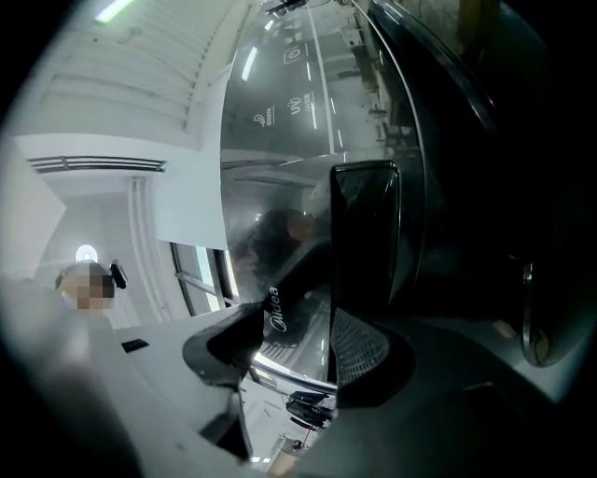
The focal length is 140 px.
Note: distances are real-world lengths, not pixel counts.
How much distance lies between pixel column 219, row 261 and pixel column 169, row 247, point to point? About 77.9 inches, straight-line.
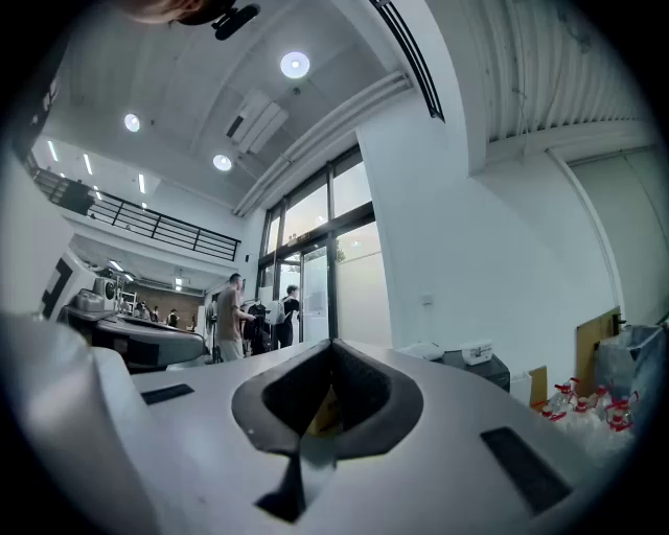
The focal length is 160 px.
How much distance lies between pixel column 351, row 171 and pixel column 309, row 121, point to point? About 72.0 inches, straight-line.
